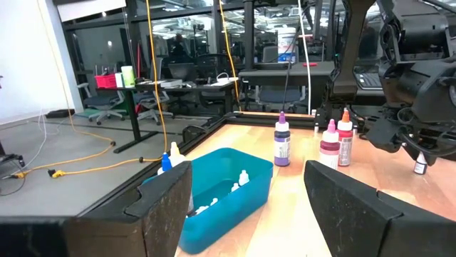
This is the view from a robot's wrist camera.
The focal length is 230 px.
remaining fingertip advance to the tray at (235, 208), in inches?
6.8 inches

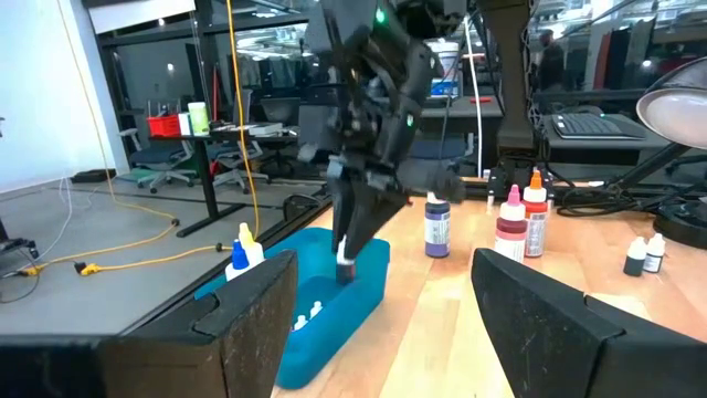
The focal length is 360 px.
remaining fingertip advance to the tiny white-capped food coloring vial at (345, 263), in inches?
8.2 inches

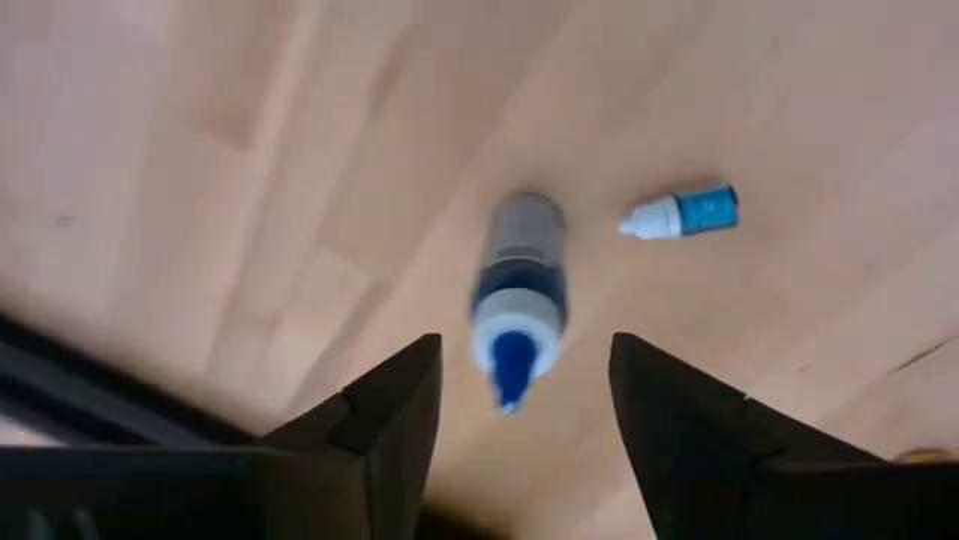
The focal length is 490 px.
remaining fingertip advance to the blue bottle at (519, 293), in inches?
1.6 inches

